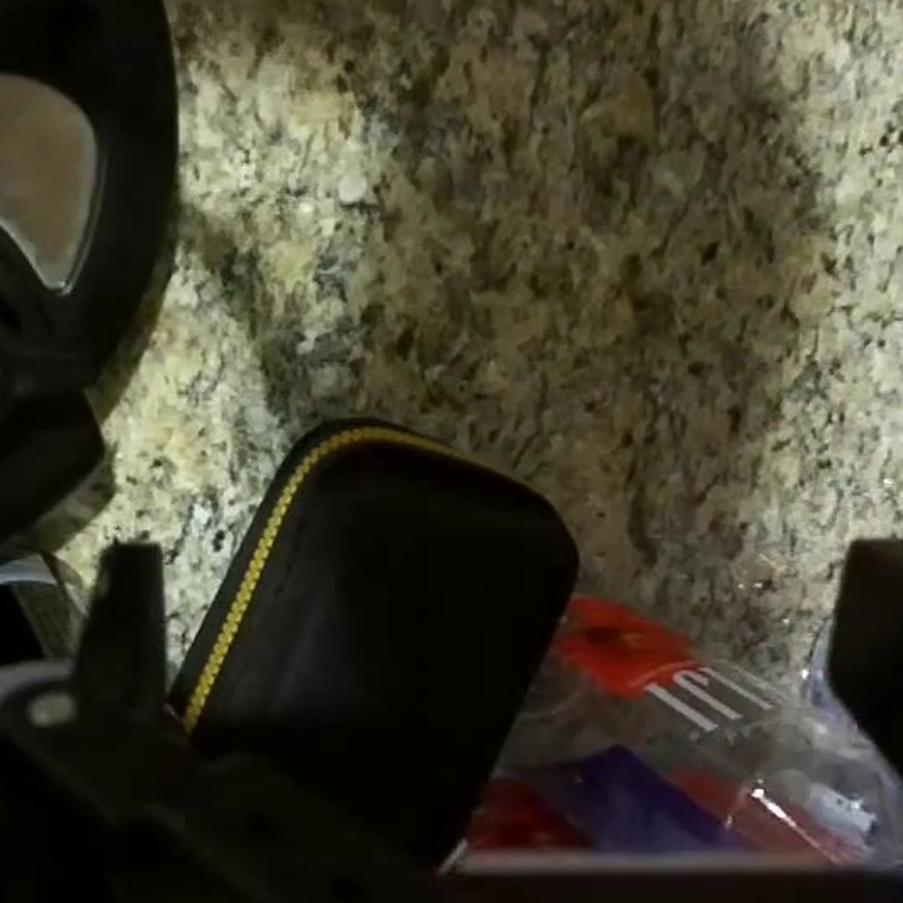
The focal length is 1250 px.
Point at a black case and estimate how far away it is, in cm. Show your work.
Pixel: (398, 586)
Endpoints: (237, 558), (523, 696)
Apparent size = √((523 - 237)² + (696 - 558)²) = 318 px
Real size ≈ 9.6 cm
Depth = focal length × real size / apparent size = 1250 × 9.6 / 318 = 37.7 cm
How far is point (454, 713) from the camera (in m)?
0.368
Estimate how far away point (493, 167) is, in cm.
38.2
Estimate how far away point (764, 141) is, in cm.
41.8
